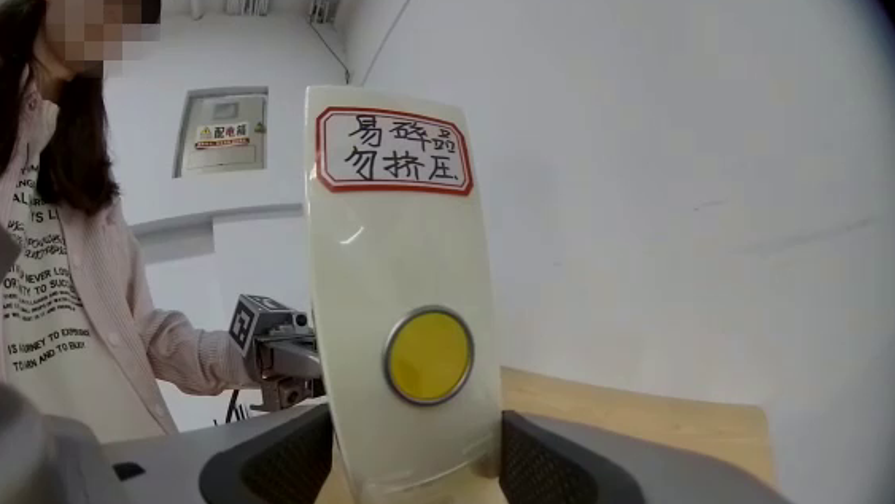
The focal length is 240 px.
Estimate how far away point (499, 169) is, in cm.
53.0
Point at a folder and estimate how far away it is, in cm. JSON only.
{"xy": [383, 259], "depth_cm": 9.2}
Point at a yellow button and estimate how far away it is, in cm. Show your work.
Position in the image: (428, 358)
Endpoints: (385, 357), (472, 357)
Span in pixels = 472 - 385 = 87 px
Physical span ≈ 3.4 cm
Depth = focal length × physical span / span in pixels = 240 × 3.4 / 87 = 9.4 cm
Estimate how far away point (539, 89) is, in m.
0.39
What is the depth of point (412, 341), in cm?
8.9
